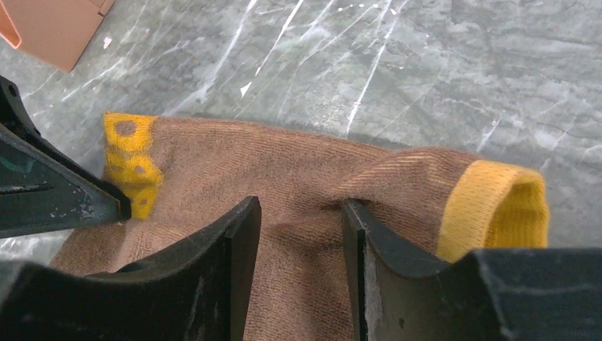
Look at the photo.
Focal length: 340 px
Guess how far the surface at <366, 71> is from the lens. roughly 0.181 m
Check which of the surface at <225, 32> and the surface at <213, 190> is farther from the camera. the surface at <225, 32>
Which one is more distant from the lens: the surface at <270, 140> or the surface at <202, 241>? the surface at <270, 140>
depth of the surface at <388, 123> roughly 0.168 m
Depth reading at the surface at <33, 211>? roughly 0.179 m
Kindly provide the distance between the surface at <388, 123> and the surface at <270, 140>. roughly 0.060 m
